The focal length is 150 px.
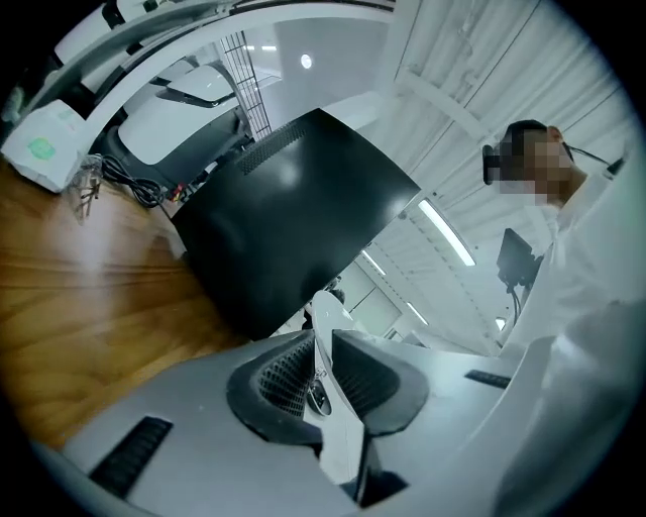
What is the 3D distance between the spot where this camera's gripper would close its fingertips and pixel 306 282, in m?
0.19

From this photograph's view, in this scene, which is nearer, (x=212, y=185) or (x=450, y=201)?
(x=212, y=185)

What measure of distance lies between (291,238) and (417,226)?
12.699 ft

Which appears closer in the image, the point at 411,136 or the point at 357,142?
the point at 357,142

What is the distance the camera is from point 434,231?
2.95 metres

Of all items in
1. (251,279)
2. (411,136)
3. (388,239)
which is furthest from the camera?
(388,239)

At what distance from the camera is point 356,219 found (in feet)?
1.01

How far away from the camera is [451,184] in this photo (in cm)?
188.4

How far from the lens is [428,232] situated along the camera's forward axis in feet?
10.31

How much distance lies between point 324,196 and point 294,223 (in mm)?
87

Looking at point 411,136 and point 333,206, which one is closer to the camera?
point 333,206

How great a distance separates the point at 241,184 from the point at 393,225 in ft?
14.61

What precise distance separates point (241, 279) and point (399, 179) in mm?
421

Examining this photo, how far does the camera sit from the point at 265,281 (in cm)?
29.1

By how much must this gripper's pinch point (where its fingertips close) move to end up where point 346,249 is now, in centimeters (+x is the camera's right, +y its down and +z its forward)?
(3.9, -7.1, 19.3)

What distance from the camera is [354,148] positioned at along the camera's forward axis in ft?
1.05

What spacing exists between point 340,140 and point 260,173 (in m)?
0.21

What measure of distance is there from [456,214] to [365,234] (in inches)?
121.15

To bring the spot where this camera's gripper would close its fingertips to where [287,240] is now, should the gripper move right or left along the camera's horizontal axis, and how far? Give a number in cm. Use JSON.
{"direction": "left", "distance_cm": 8.0}

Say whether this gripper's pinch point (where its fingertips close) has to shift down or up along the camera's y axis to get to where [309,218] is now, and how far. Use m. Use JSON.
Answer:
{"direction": "up", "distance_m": 0.135}

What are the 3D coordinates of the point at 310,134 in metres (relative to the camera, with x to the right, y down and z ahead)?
(-0.032, -0.309, 0.318)

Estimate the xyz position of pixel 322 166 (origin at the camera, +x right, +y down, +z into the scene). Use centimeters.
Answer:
(-0.2, -21.0, 31.3)

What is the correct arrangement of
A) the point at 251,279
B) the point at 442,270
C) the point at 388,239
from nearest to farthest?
the point at 251,279, the point at 442,270, the point at 388,239

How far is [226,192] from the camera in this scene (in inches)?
11.69

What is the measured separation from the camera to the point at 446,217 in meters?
2.42

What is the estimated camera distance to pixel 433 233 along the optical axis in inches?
118.58

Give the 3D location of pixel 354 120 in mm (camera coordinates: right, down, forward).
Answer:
(355, -1566, 1359)
